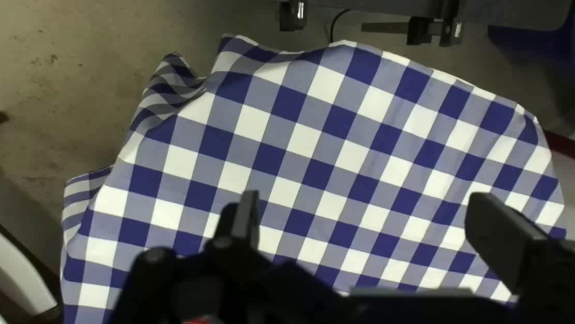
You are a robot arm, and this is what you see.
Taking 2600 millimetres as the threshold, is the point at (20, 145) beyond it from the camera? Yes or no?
no
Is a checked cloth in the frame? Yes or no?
yes
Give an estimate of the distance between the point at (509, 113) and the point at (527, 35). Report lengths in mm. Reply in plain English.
About 1040 millimetres.
